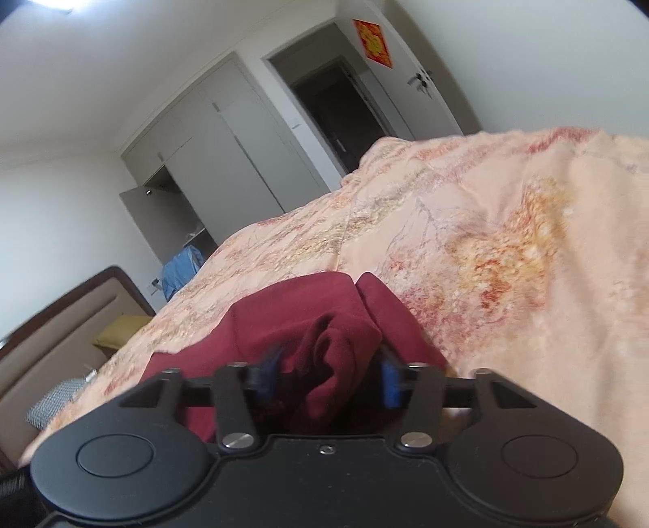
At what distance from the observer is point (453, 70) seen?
187.2 centimetres

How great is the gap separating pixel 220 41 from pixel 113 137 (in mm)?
1708

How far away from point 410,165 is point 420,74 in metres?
1.78

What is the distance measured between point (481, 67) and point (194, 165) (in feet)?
9.36

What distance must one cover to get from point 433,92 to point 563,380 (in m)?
2.31

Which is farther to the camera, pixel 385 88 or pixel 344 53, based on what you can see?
pixel 344 53

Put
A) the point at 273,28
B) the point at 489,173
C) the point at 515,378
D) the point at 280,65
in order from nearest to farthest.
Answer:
the point at 515,378
the point at 489,173
the point at 273,28
the point at 280,65

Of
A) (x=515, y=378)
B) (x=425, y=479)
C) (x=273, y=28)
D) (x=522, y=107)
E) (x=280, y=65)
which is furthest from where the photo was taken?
(x=280, y=65)

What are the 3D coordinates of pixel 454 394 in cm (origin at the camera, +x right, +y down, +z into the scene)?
(3.9, 3.6, 8.4)

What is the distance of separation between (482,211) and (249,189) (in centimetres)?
295.8

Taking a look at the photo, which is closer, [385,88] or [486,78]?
[486,78]

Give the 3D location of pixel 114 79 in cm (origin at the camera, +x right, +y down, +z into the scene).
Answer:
(-201.0, -186.8, 181.8)

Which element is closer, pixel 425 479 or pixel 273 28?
pixel 425 479

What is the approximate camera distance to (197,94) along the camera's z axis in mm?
2574

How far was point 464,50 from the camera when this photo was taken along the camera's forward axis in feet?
5.07

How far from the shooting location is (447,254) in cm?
24.0

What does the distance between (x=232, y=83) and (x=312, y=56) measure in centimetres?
142.0

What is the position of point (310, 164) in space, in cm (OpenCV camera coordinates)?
(-18.8, -111.9, 282.2)

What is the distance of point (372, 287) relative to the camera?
0.668ft

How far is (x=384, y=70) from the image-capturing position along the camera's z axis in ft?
7.24

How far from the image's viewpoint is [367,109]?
4.02 m

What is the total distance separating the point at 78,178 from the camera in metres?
2.15

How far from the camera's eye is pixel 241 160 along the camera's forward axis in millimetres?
2834
